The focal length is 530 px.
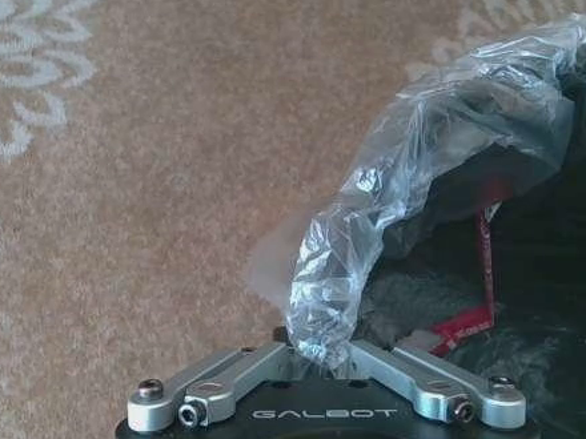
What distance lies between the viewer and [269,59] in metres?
0.527

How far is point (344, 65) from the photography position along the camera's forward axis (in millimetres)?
532

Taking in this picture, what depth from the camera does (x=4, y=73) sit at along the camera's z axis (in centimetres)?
49.6

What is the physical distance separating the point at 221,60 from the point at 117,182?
162 mm

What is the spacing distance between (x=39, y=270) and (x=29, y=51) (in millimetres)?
225

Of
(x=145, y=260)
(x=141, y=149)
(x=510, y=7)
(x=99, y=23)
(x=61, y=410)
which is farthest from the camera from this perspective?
(x=510, y=7)

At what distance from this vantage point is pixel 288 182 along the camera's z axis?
48.5 cm

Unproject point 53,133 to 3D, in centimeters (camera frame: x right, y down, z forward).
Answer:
(-22.2, -8.0, 48.0)

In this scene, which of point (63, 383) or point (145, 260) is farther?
point (145, 260)

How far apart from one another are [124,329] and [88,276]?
0.183ft

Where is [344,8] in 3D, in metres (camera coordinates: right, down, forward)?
(0.054, -0.225, 0.557)

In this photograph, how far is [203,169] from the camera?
1.579 ft

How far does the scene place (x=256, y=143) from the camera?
0.496m

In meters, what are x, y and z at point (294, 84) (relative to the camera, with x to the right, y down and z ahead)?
(0.002, -0.134, 0.520)

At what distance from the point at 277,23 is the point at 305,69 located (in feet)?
0.206

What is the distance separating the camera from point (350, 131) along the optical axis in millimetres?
509

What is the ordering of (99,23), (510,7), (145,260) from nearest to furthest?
(145,260) < (99,23) < (510,7)

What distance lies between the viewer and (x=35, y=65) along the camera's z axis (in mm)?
502

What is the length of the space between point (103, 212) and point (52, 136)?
3.60 inches

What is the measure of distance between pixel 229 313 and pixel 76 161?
7.80 inches

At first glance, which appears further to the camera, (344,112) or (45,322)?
(344,112)

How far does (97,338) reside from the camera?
0.425m

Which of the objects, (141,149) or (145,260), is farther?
(141,149)
